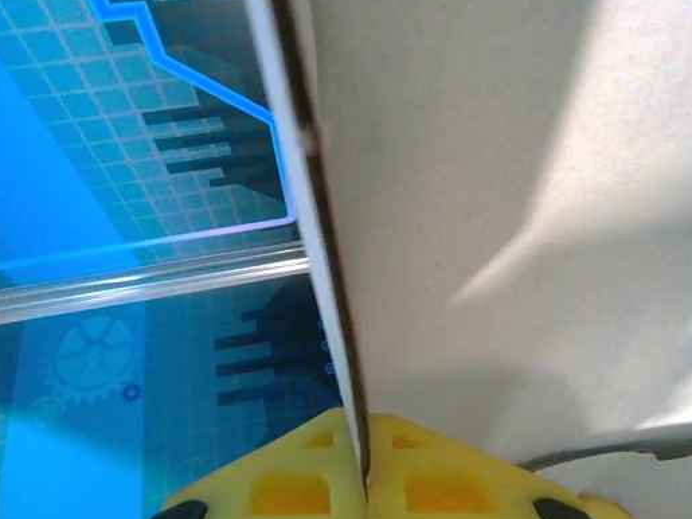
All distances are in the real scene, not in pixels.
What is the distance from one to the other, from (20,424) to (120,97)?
19.87 inches

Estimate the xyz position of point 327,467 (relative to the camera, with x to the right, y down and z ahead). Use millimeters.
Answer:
(-3, 29, 73)

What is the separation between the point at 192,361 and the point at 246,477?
775 millimetres

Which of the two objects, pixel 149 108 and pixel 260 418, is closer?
pixel 149 108

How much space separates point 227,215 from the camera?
781mm

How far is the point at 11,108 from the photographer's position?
565 mm

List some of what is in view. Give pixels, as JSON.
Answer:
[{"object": "upright white panel", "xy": [535, 164]}]

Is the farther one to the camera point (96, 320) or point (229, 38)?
point (96, 320)

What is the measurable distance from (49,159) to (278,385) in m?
0.425

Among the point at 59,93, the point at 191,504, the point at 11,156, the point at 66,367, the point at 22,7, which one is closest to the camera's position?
the point at 191,504

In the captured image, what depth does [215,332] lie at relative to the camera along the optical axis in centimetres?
82.6

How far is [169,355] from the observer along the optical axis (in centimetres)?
81.1

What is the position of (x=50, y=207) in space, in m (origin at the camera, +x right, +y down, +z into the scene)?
(-0.394, -0.069, 0.707)

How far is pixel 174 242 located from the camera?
0.819m

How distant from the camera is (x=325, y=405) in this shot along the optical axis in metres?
0.763

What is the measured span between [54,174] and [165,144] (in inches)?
5.74

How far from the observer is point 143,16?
50.2 centimetres

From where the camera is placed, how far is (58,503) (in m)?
0.711
